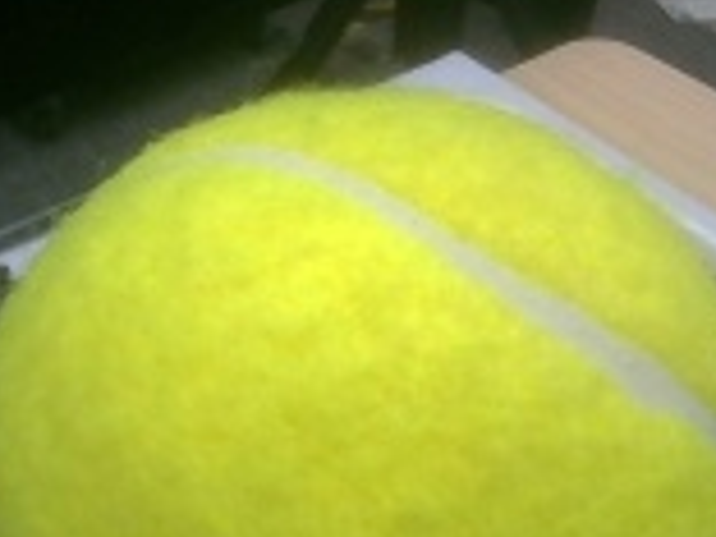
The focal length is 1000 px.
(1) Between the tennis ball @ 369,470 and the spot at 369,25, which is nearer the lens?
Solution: the tennis ball @ 369,470
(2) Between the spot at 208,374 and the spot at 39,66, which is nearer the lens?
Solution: the spot at 208,374
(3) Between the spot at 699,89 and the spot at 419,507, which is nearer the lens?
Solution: the spot at 419,507
